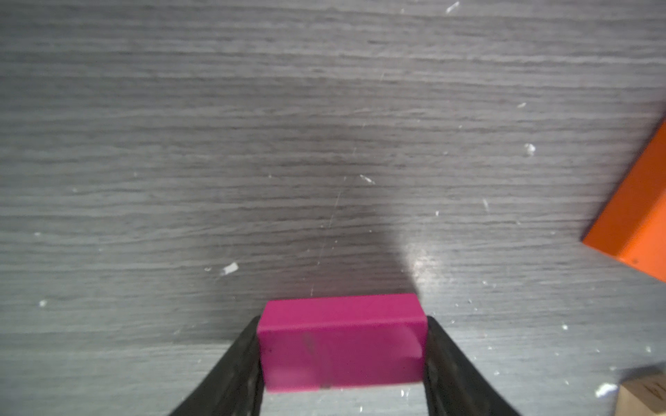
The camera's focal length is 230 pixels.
Report the longest visible dimension of the magenta block.

Best guess, 5.7 centimeters.

Please report the distance between the lens and the magenta block.

Roughly 7.9 centimeters.

